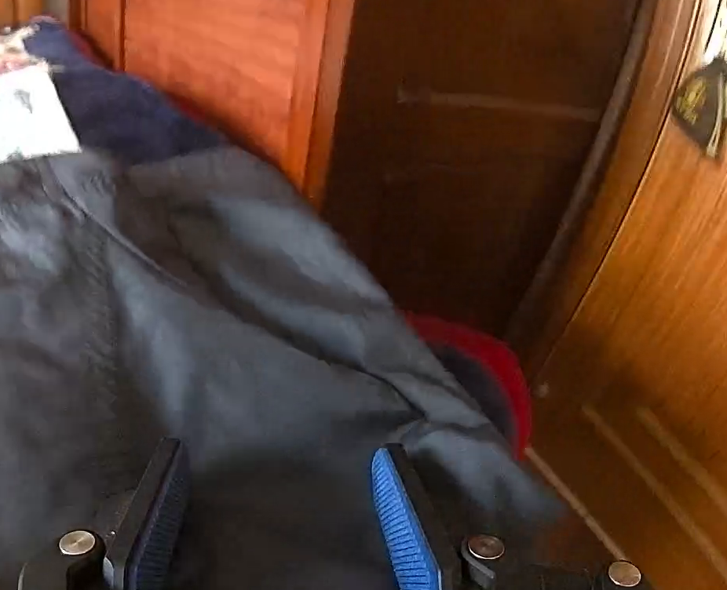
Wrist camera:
What's the camera depth reading for the surface at (277,58)? Measure in inches. Format: JSON Answer: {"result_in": 16.1}
What is the distance between the camera and the surface at (562,116)? Measure in inches. Format: JSON Answer: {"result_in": 22.7}
how far away is the surface at (670,472) from the camera in this shot
Measure in inches. Format: JSON Answer: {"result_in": 28.0}
I'd like to know the distance between the surface at (277,58) and the surface at (210,271). Measure in inches. Format: JSON Answer: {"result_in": 12.5}
How far is the surface at (204,395) from where the picture was taken? Measure in inches. Format: JSON Answer: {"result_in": 5.1}
